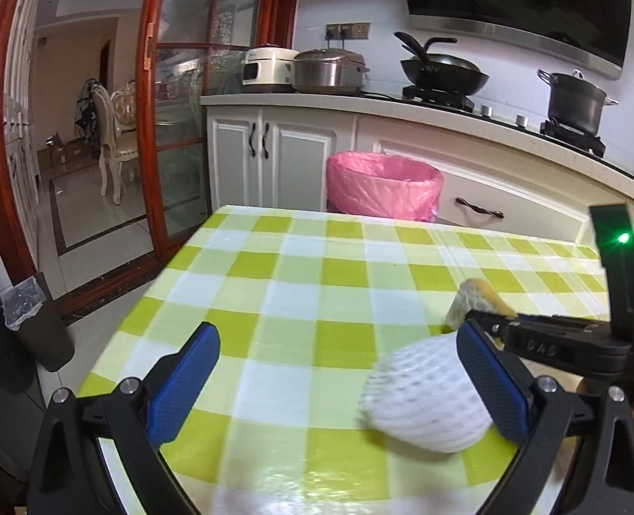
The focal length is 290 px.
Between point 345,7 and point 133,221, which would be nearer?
point 345,7

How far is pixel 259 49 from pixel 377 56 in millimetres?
547

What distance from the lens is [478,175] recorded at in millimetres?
590

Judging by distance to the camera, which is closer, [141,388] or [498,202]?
[141,388]

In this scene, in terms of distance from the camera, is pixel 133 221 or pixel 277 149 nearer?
pixel 277 149

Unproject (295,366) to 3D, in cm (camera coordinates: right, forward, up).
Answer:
(-1.9, 23.2, -9.2)

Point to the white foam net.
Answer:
[426,397]

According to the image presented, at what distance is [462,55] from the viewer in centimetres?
86.6

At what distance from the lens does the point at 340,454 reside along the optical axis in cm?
16.6

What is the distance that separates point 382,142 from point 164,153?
104.6 centimetres

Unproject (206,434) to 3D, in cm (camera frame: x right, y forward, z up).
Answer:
(-8.3, 17.0, -12.9)

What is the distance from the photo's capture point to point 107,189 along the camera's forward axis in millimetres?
2144

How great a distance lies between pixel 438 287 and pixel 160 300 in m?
0.33

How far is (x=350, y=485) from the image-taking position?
14.5 cm

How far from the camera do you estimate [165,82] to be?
1012mm

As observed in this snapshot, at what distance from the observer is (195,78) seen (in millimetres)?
1130

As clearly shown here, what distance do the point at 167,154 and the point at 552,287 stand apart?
1493 millimetres

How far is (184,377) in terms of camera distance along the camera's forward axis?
8.5 centimetres
